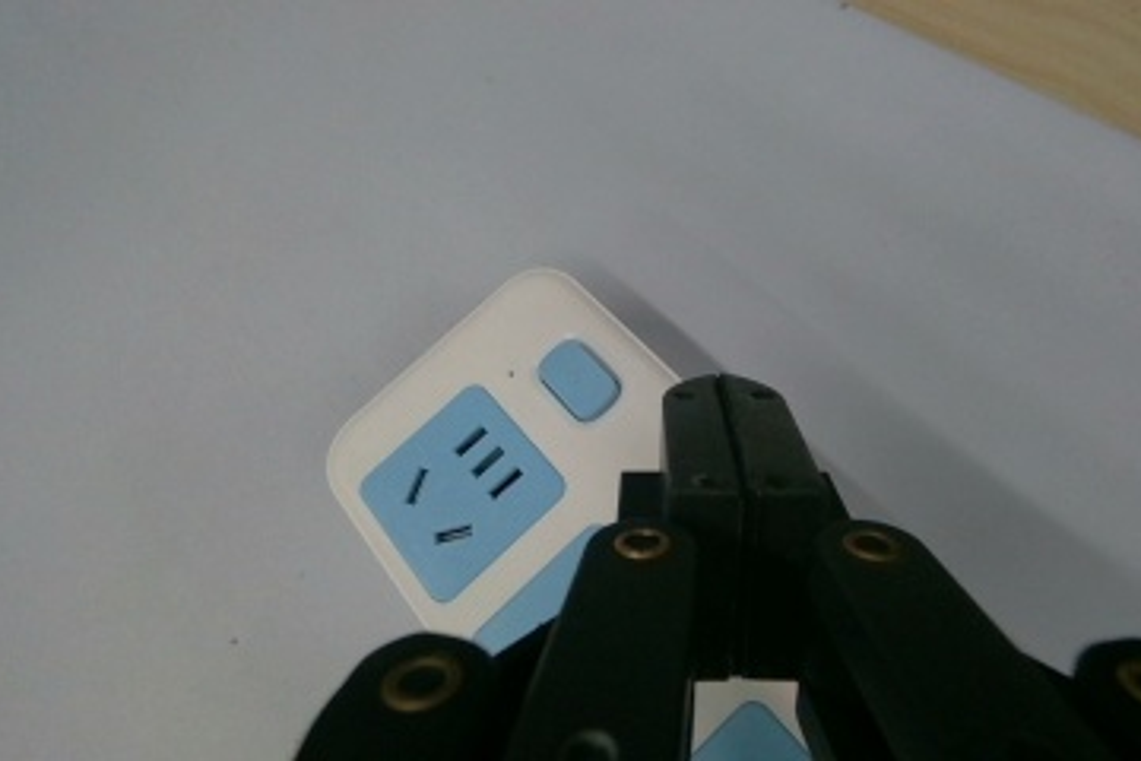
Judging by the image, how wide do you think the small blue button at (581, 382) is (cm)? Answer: around 1.2 cm
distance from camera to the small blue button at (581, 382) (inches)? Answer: around 5.7 in
